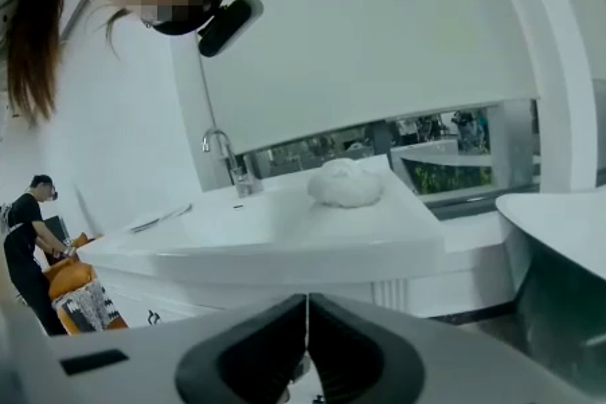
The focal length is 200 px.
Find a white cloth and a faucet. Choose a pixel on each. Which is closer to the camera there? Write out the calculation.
White cloth: pixel (345, 181), depth ≈ 39.7 cm
Faucet: pixel (242, 181), depth ≈ 70.0 cm
Comparison: 39.7 < 70.0
Closer to the camera: white cloth
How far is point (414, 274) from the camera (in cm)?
19.1
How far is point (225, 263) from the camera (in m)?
0.24
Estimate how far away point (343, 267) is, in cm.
20.5
